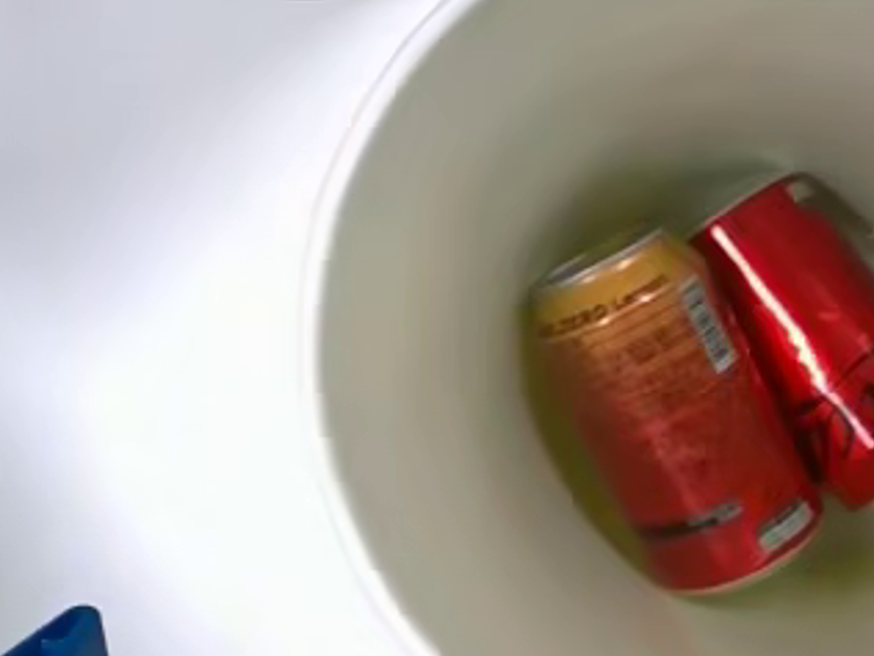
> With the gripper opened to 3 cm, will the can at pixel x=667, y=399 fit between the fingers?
No.
